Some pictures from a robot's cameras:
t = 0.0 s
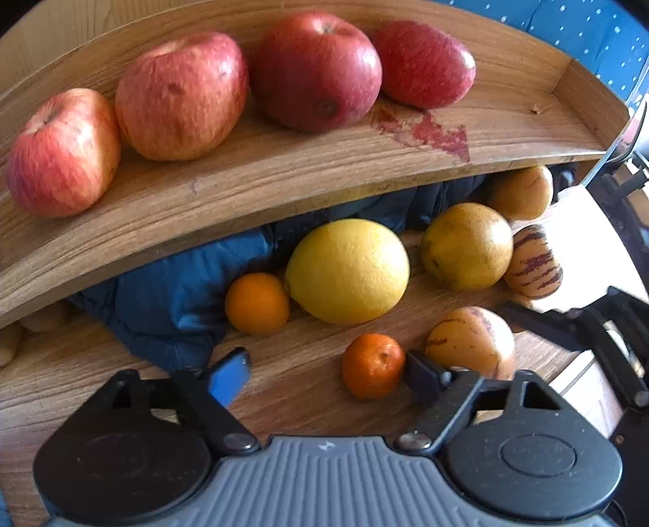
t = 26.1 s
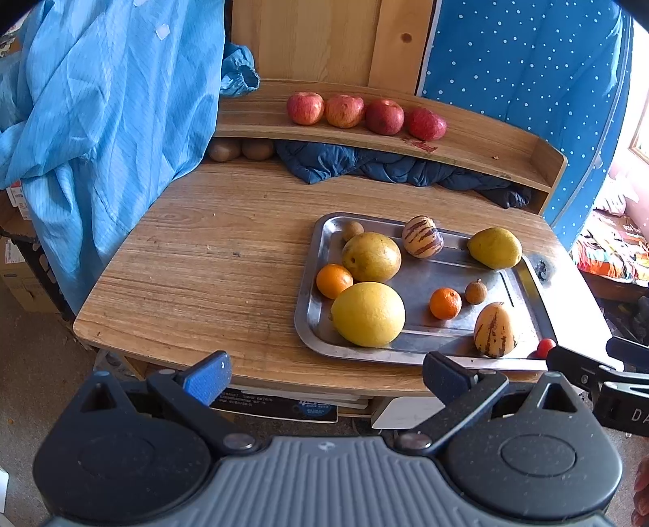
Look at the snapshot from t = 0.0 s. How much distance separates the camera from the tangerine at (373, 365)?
approximately 13.7cm
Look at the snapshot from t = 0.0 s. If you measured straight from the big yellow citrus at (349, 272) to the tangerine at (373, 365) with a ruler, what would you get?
approximately 4.5cm
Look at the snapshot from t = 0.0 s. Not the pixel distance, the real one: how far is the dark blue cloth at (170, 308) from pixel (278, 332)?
approximately 6.1cm
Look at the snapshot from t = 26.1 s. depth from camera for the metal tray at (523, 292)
approximately 33.5cm
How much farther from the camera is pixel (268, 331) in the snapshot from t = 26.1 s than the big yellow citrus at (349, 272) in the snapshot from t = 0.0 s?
12.8cm
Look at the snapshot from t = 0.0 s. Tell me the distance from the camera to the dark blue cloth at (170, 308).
approximately 12.9cm
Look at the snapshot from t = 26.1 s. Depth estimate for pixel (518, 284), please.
approximately 34.2cm
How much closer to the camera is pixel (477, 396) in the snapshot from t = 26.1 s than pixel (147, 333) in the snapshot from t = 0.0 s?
6.0cm
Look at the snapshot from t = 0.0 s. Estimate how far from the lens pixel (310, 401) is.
approximately 15.1cm
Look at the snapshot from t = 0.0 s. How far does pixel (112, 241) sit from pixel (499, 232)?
approximately 20.3cm
